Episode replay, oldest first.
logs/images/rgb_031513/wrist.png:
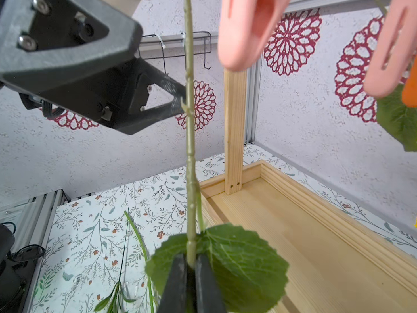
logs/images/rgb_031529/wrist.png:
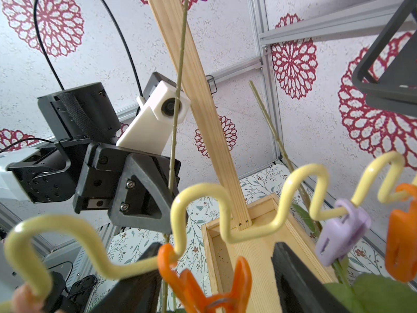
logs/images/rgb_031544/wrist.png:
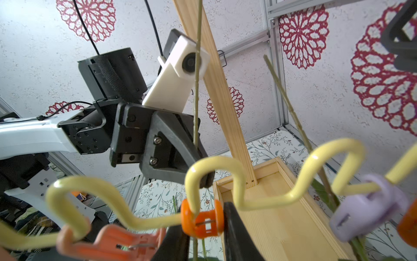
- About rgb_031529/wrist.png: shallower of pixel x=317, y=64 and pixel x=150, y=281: Pixel x=150, y=281
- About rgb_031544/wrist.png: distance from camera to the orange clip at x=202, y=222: 7.4 cm
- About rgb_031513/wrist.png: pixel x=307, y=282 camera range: 34.7 cm
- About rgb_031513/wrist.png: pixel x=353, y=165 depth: 53.8 cm
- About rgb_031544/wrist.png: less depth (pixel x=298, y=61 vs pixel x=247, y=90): Pixel x=298, y=61
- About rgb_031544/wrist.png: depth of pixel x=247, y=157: 42.1 cm
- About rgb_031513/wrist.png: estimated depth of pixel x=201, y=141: 76.6 cm
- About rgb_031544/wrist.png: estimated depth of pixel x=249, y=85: 62.3 cm
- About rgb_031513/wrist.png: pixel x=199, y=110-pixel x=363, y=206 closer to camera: Pixel x=363, y=206
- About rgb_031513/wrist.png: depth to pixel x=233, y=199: 51.9 cm
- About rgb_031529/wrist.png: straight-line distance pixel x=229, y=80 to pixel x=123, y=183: 53.0 cm
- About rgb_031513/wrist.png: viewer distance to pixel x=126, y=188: 57.3 cm
